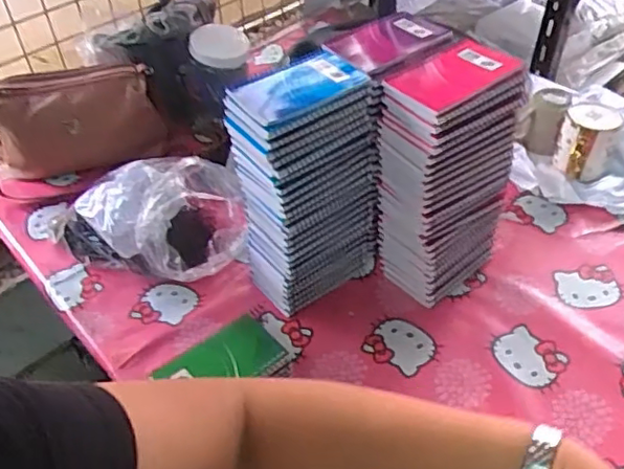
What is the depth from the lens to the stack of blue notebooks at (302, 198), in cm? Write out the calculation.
Edges: (293, 63), (330, 291)
Actual size across the view: about 27.6 cm
Apparent size = sqrt((330 - 293)^2 + (291 - 63)^2) = 231 px
Focal length: about 630 px
Depth = focal length * actual size / apparent size = 630 * 27.6 / 231 = 75.3 cm
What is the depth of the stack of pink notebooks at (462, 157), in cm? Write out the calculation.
Edges: (470, 39), (415, 300)
Actual size across the view: about 32.3 cm
Apparent size = sqrt((470 - 415)^2 + (300 - 39)^2) = 267 px
Depth = focal length * actual size / apparent size = 630 * 32.3 / 267 = 76.2 cm
